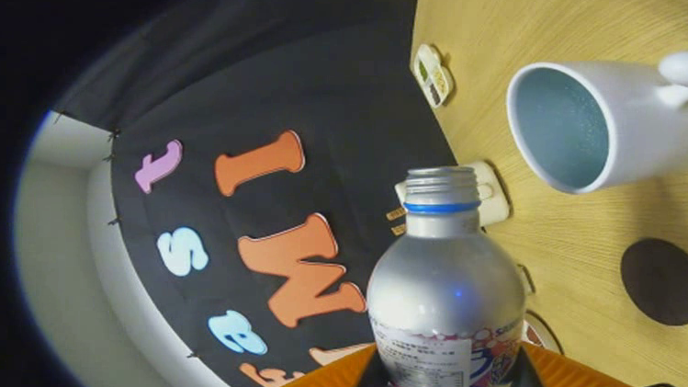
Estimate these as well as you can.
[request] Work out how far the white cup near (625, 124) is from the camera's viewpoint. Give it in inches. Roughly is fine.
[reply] approximately 3 inches
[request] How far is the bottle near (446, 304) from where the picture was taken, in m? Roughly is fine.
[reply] approximately 0.08 meters
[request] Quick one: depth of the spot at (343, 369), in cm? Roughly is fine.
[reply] approximately 10 centimeters
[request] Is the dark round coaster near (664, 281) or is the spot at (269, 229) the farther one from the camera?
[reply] the spot at (269, 229)
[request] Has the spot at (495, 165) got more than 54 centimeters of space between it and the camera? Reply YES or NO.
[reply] NO
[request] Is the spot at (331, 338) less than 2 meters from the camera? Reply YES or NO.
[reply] YES
